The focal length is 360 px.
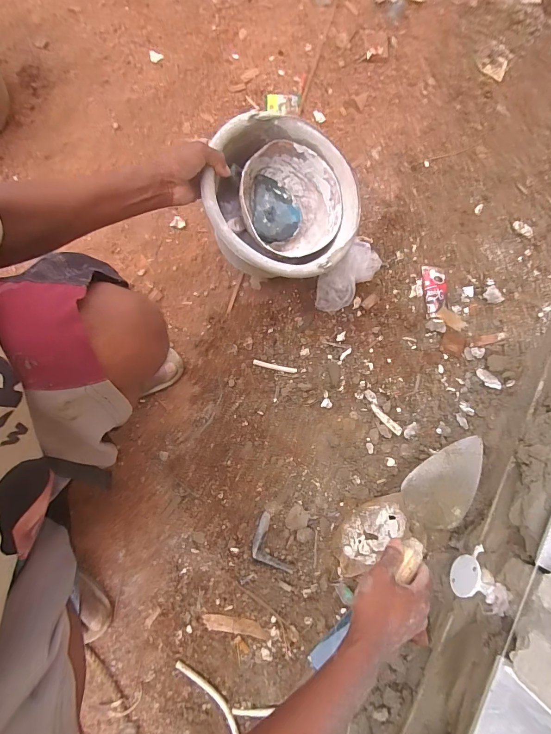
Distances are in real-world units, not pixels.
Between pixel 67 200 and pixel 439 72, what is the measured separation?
34.07 inches

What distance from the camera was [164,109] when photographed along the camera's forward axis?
0.767 metres

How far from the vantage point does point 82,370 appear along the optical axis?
0.256m

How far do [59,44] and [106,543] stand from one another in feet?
3.262

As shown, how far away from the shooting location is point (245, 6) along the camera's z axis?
0.825 m

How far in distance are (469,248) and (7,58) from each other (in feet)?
3.404

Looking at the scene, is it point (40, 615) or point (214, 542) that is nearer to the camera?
point (40, 615)

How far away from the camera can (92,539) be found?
618 mm

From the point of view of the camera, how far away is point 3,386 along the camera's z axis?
0.228 metres

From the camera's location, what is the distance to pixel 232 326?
0.701m

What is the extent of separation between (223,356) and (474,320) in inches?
20.33

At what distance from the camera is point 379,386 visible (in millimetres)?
690

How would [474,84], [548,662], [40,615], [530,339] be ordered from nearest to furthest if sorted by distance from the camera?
[40,615] → [548,662] → [530,339] → [474,84]

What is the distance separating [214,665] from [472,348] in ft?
2.445

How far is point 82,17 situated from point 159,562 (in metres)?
1.122

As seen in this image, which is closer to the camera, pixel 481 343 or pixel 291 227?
pixel 291 227

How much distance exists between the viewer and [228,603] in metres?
0.623

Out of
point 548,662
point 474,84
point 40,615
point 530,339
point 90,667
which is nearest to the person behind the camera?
point 40,615

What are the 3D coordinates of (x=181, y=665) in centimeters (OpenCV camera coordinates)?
(-15.9, 50.6, 60.8)

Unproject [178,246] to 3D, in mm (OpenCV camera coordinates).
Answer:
(-198, -246, 733)

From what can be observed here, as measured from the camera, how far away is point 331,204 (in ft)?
2.082

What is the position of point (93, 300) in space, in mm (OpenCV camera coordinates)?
(-138, -51, 273)
